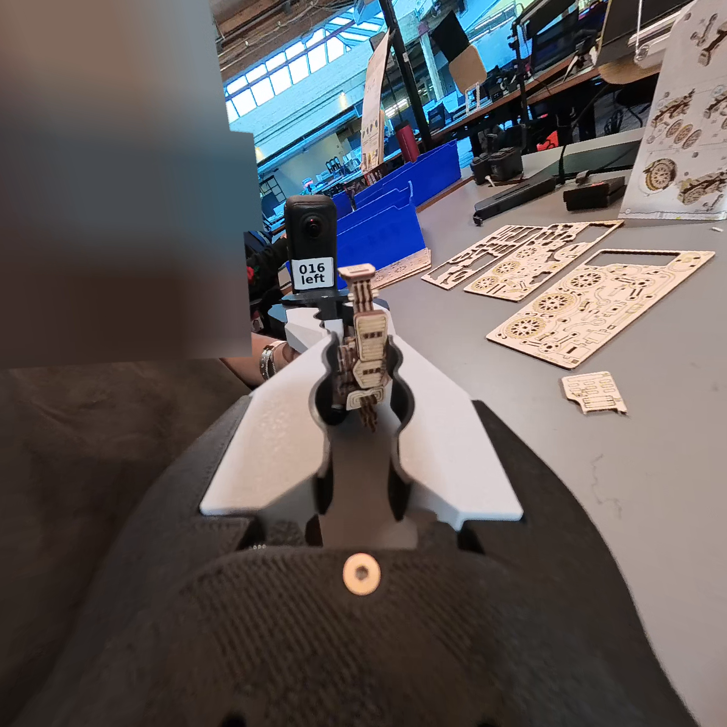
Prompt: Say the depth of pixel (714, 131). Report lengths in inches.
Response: About 10.4in.

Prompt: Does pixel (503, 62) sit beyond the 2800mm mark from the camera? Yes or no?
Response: Yes.

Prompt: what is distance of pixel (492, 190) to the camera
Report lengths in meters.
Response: About 0.705m.

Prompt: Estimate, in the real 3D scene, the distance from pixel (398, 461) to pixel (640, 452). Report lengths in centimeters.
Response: About 17.5cm.

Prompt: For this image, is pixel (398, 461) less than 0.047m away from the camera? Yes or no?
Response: No.

